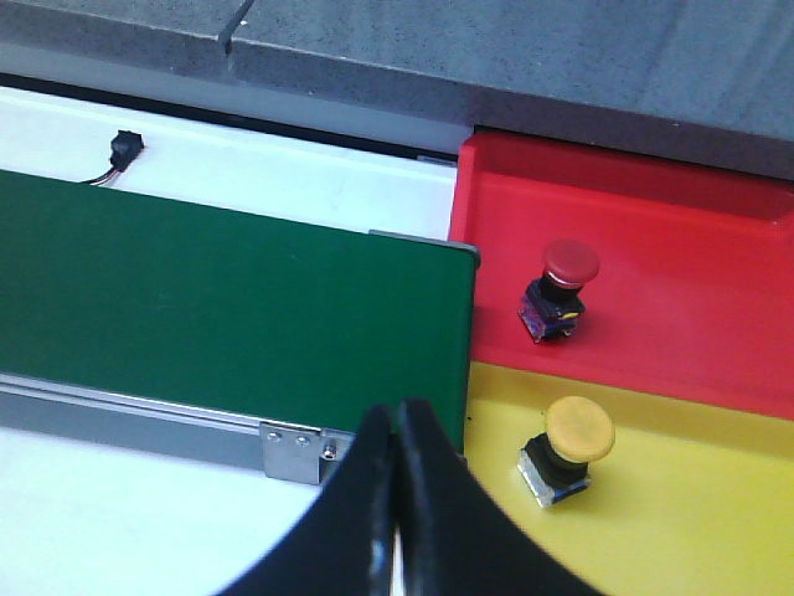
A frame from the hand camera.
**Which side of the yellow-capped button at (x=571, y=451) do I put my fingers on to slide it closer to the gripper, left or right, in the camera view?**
Right.

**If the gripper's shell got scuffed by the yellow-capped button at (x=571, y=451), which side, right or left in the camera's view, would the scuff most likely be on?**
Right.

